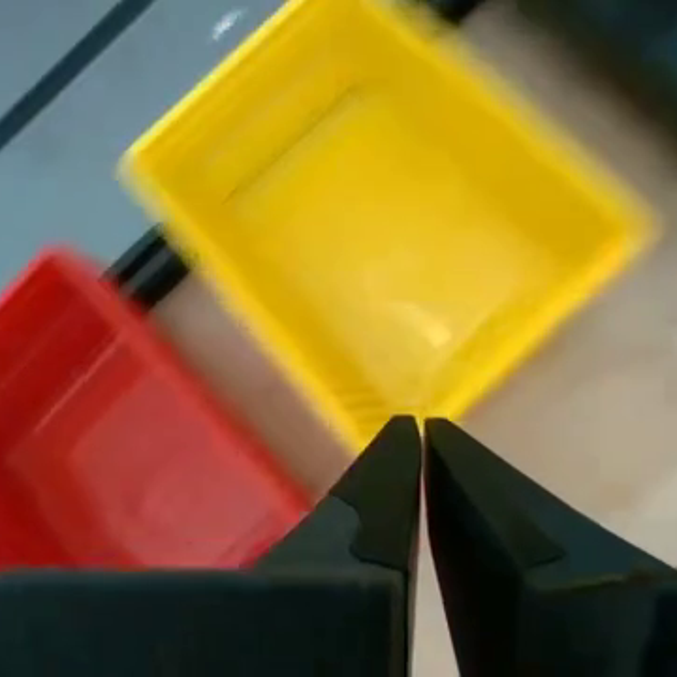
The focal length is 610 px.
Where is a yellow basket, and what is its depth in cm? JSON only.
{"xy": [403, 228], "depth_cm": 26.4}
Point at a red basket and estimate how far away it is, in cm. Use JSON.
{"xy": [61, 457], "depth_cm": 27.8}
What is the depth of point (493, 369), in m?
0.179
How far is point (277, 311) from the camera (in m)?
0.217
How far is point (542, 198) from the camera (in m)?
0.222
